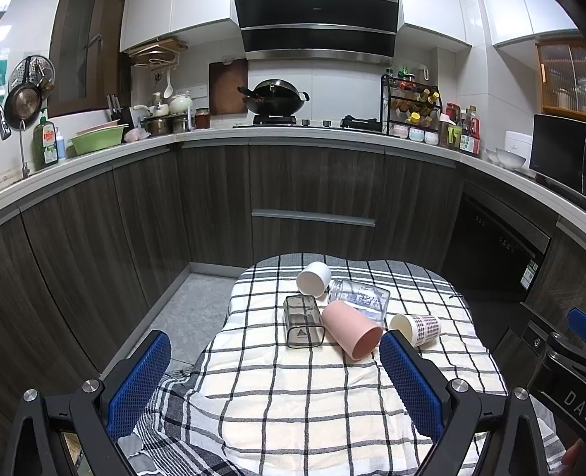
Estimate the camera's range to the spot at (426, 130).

119.5 centimeters.

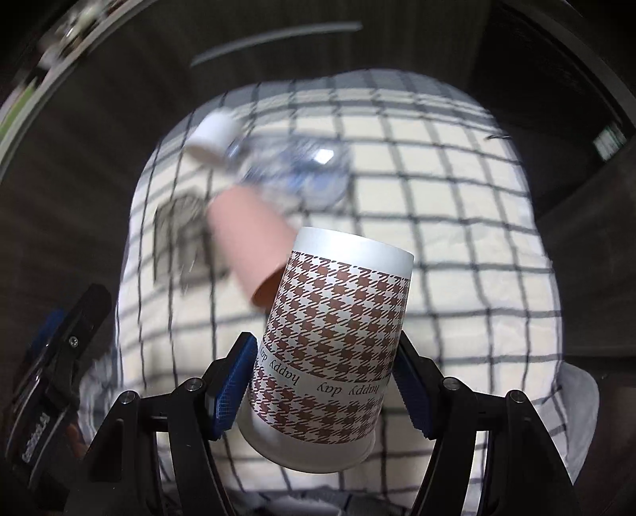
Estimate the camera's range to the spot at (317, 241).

9.0 centimeters.

